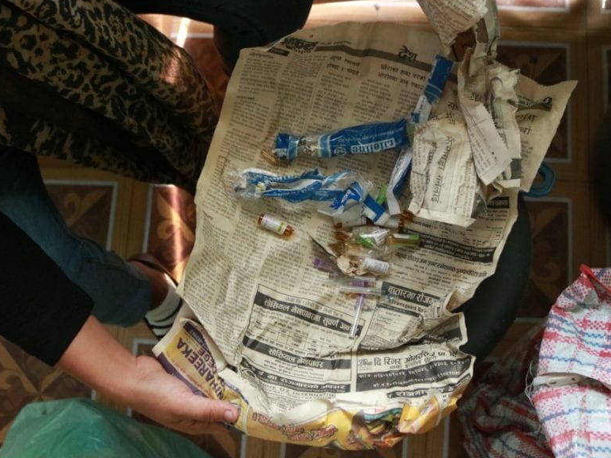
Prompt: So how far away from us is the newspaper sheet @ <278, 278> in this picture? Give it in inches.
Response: 30.1 in

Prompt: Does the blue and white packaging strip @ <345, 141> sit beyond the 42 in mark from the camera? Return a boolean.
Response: False

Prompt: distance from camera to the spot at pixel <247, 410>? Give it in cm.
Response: 73.6 cm

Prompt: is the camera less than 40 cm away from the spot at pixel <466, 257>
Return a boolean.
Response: False

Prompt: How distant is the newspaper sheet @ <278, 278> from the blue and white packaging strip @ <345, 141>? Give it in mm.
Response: 147 mm

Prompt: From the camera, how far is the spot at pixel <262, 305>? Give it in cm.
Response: 76.3 cm

